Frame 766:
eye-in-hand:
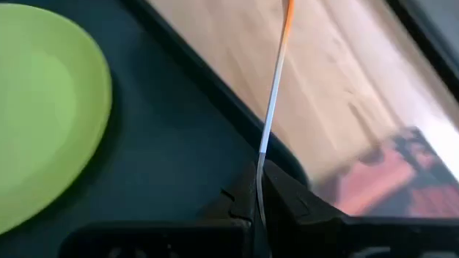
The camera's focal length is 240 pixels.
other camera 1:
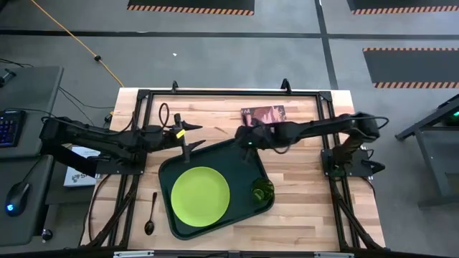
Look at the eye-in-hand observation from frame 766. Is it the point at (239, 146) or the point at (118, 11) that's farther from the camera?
Ranking the point at (239, 146) and the point at (118, 11) by depth, the farther comes out as the point at (118, 11).
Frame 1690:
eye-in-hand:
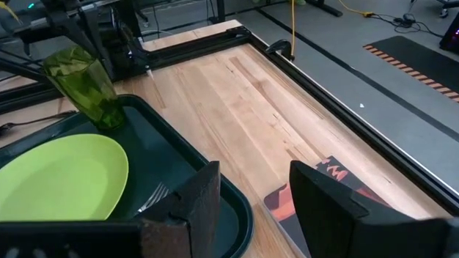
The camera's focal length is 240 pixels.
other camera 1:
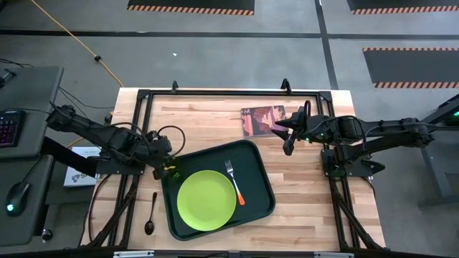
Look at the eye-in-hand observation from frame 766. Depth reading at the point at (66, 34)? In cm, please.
Measured from the camera, the point at (66, 34) is 26.2 cm away.
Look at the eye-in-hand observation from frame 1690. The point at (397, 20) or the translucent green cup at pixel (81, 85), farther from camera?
Of the pair the point at (397, 20) and the translucent green cup at pixel (81, 85), the one farther out is the point at (397, 20).
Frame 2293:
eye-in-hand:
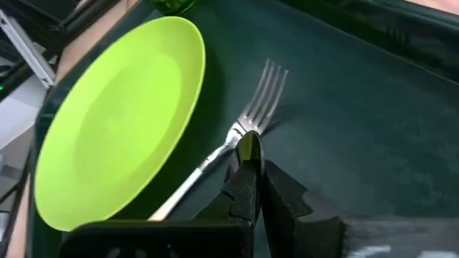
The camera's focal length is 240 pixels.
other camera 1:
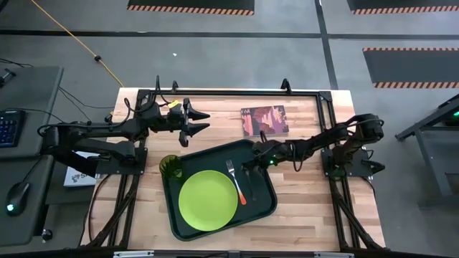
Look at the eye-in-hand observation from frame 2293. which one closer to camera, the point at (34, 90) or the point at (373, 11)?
Of the point at (34, 90) and the point at (373, 11), the shallower in depth is the point at (373, 11).
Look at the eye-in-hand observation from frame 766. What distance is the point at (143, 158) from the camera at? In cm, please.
The distance between the lens and the point at (143, 158) is 24.7 cm.
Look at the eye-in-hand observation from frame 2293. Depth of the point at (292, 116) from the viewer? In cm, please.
The point at (292, 116) is at a depth of 17.0 cm.
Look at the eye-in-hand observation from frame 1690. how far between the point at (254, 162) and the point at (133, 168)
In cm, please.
The straight-line distance between the point at (254, 162) and the point at (133, 168) is 21.7 cm.
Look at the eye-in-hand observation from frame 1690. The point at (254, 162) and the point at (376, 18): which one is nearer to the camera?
Of the point at (254, 162) and the point at (376, 18), the lower depth value goes to the point at (254, 162).
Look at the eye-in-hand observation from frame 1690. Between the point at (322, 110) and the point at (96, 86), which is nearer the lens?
For the point at (96, 86) versus the point at (322, 110), closer to the camera is the point at (96, 86).
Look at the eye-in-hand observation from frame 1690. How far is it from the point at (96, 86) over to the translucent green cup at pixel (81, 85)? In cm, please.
distance from the point at (96, 86) to the translucent green cup at pixel (81, 85) is roughly 2.3 cm
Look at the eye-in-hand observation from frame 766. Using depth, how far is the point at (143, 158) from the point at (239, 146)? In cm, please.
The direct distance between the point at (143, 158) and the point at (239, 146) works out to 10.0 cm.
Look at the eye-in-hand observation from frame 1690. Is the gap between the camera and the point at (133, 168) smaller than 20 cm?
nope
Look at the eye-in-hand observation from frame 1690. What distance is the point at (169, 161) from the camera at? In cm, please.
Relative to the camera, the point at (169, 161) sits at a depth of 43.8 cm.
